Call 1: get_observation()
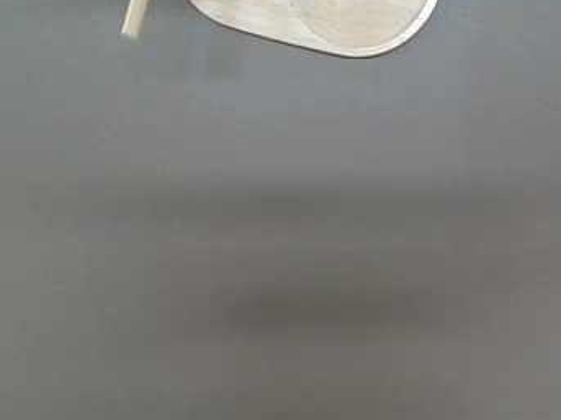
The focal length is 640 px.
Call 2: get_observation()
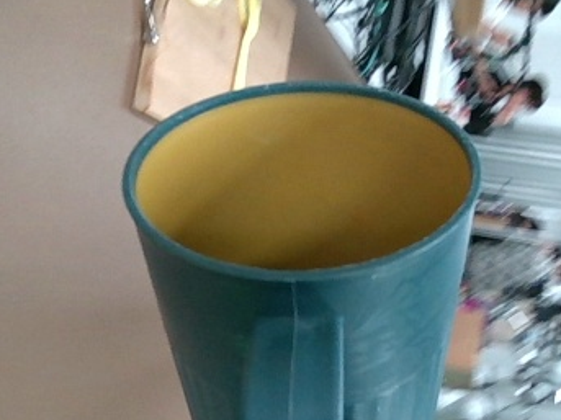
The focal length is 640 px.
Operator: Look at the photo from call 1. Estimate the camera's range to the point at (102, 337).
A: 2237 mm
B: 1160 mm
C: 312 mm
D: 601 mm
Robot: D
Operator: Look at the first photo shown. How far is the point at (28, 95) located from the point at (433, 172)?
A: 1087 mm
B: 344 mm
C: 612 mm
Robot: B
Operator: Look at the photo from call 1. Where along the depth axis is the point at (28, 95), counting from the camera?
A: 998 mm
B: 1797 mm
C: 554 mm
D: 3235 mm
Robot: C
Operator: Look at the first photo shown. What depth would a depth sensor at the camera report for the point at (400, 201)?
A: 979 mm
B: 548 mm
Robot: B
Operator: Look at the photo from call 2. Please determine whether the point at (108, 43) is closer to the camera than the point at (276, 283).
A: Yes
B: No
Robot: B
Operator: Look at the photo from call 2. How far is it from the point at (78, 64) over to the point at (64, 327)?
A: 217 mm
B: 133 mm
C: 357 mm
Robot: A
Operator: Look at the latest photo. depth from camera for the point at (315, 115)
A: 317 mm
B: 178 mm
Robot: B
